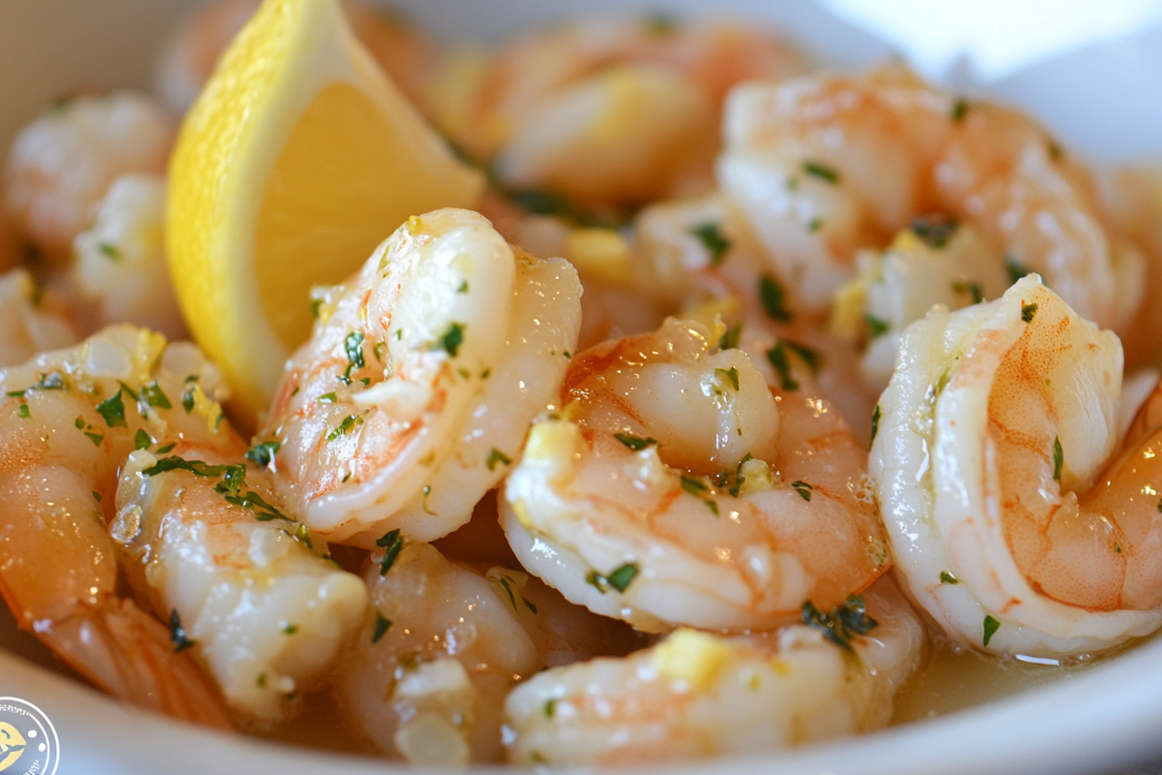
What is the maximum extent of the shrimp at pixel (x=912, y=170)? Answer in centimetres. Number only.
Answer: 6.1
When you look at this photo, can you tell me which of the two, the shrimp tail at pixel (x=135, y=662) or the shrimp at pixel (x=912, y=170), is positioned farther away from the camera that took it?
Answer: shrimp
